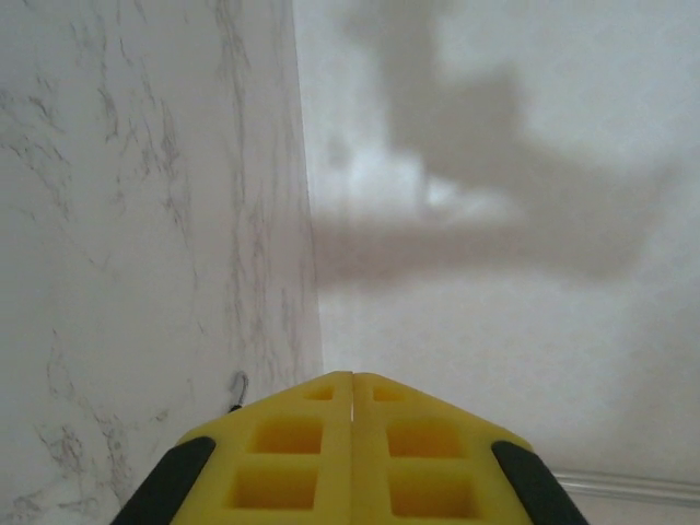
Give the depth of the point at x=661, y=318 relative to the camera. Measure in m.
Roughly 0.667 m.
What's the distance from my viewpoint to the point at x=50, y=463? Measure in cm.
Roughly 19.3 cm.
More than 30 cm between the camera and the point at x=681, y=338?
Yes.
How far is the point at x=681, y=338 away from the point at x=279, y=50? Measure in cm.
Roughly 74.1 cm.
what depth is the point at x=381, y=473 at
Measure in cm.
Roughly 5.6 cm.
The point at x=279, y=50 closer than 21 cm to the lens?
No.
